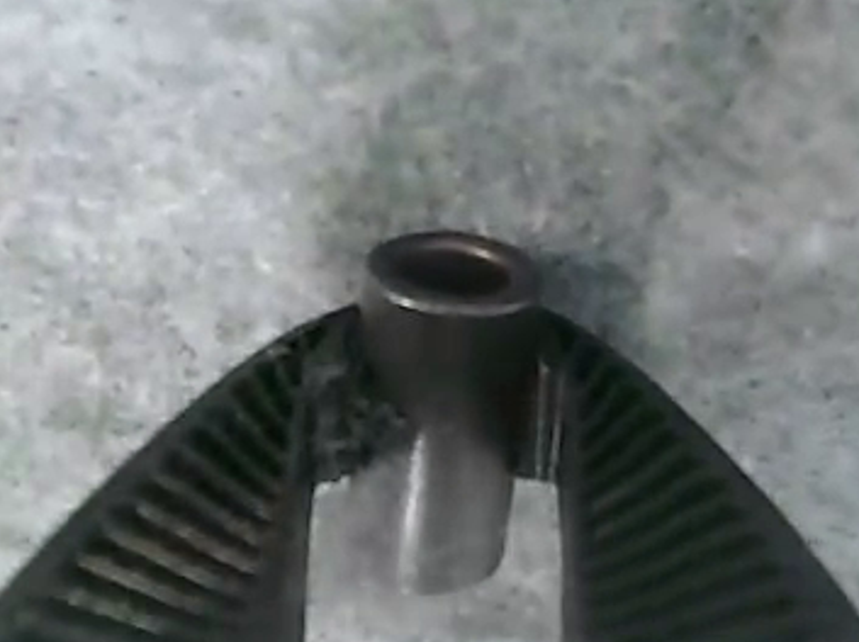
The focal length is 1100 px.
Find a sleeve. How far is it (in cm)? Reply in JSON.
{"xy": [448, 295], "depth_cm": 10.6}
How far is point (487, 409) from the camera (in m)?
0.110
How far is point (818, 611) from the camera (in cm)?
8.5
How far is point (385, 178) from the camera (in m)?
0.119
